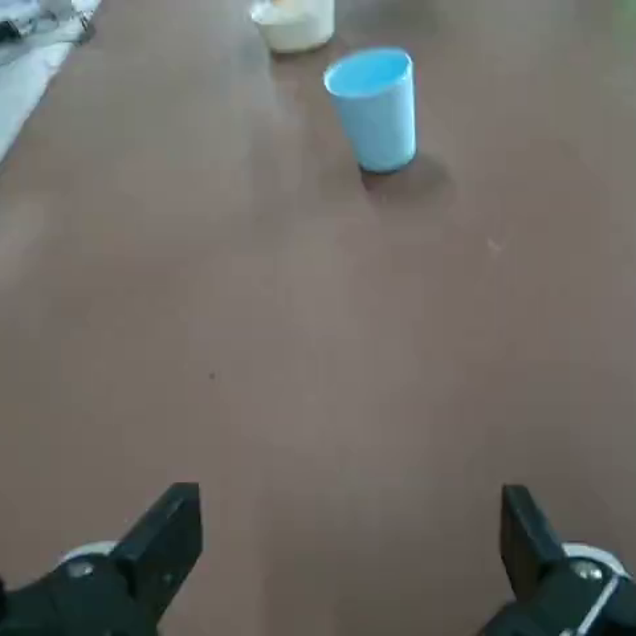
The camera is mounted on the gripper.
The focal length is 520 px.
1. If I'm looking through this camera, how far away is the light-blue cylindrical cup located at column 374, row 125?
0.441 meters.
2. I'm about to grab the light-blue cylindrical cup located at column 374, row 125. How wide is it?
0.066 meters.
